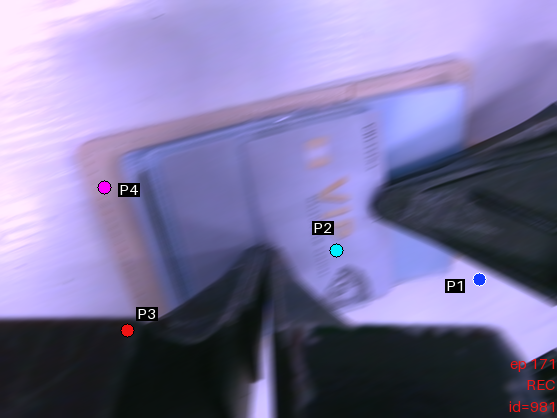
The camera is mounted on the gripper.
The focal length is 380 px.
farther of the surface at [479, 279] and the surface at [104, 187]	The surface at [479, 279]
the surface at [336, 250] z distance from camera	15.5 centimeters
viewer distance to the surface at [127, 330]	3.2 centimeters
